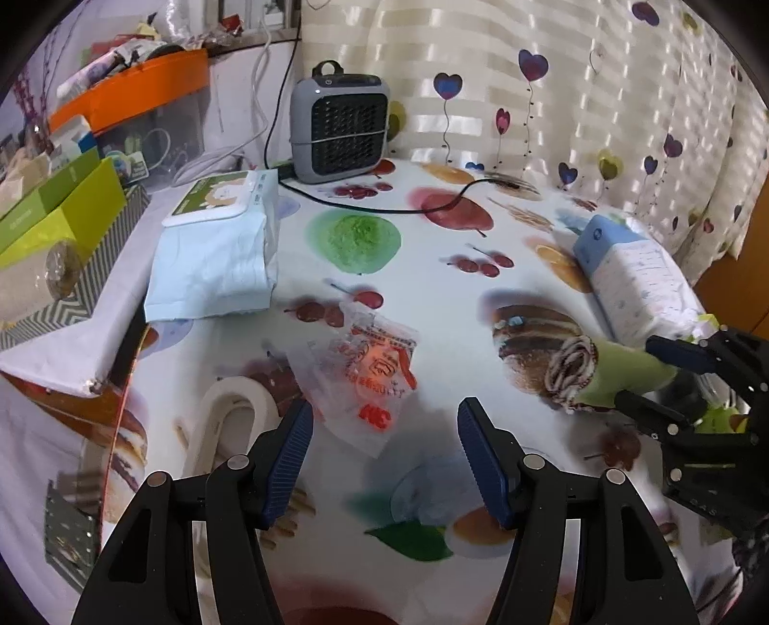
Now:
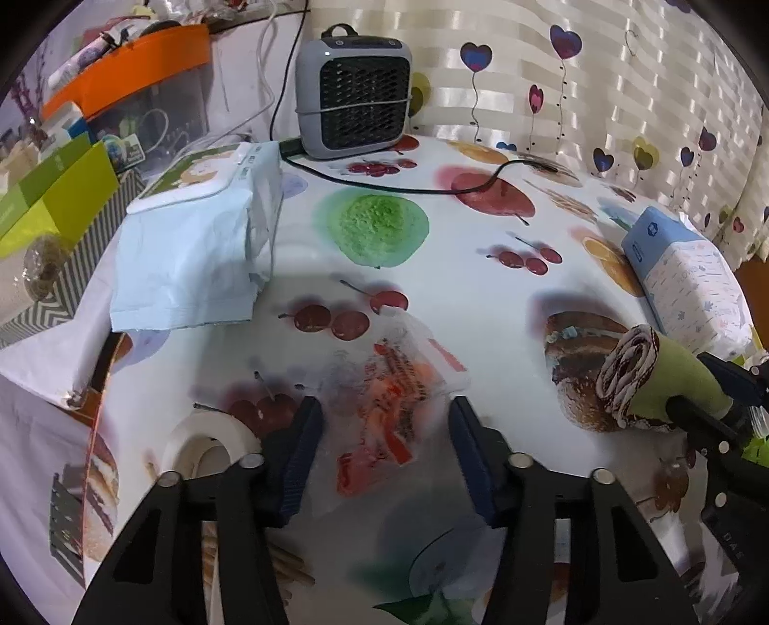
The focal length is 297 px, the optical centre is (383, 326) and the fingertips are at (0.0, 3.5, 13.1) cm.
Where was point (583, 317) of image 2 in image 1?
[529, 309]
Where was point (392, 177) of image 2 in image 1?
[371, 199]
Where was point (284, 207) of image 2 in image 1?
[282, 226]
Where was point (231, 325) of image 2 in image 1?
[250, 314]
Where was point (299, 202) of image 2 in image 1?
[293, 221]
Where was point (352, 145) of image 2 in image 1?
[337, 171]
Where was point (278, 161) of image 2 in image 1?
[277, 186]
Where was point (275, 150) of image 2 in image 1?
[276, 177]
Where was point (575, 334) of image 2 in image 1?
[520, 322]
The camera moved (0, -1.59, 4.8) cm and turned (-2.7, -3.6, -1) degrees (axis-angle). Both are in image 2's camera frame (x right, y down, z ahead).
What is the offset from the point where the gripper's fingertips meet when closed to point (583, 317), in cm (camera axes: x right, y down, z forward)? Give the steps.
Same point in image 1: (529, 309)
Lens distortion: too large to triangulate
Estimated depth ≈ 16.4 cm
Right of the camera ≈ 13.2 cm
Down from the camera ≈ -0.6 cm
From the fingertips = (right, down, depth) - fingertips = (13.2, -0.6, 16.4) - (0.0, 3.5, 13.1) = (13.2, -4.1, 3.3) cm
Between the fingers? no
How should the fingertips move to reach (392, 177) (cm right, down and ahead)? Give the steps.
Same point in image 1: (371, 199)
Lens distortion: small
With the camera's turn undone = (371, 199) rotated by (2.7, 3.6, 1) degrees = (392, 182)
Disparity in y = 182 - 177 = 5 px, too small to triangulate
Estimated depth ≈ 24.8 cm
Right of the camera ≈ 0.9 cm
Down from the camera ≈ -13.7 cm
From the fingertips = (right, down, depth) - fingertips = (0.9, -13.7, 24.8) - (0.0, 3.5, 13.1) = (0.9, -17.2, 11.7) cm
Between the fingers? no
